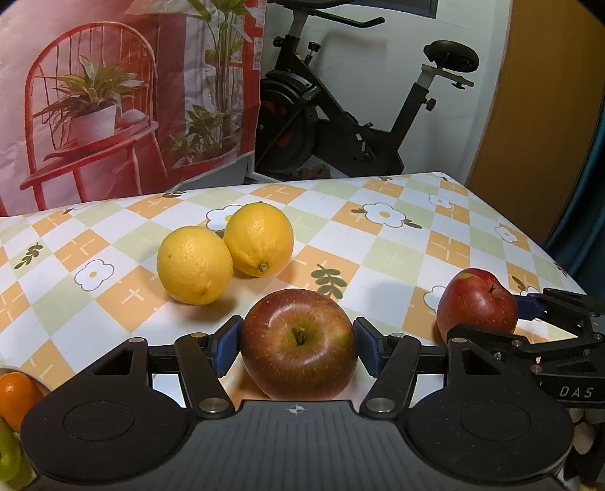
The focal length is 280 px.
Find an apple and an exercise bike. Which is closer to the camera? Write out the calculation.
Apple: at (297, 338), depth ~ 12.6 cm
Exercise bike: at (290, 133), depth ~ 121.1 cm
Compare the depths: 12.6 < 121.1
Answer: apple
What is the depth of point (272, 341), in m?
0.122
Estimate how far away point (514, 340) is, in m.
0.120
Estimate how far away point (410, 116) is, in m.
0.918
